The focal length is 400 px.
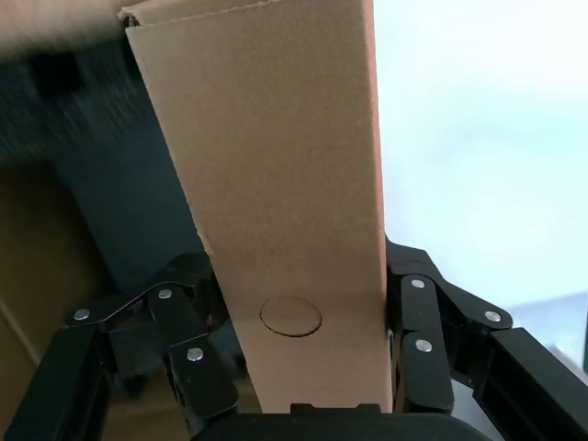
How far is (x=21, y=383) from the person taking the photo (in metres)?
0.448

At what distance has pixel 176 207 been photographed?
0.520m

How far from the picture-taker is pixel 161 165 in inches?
19.64

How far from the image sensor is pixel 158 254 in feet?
1.816
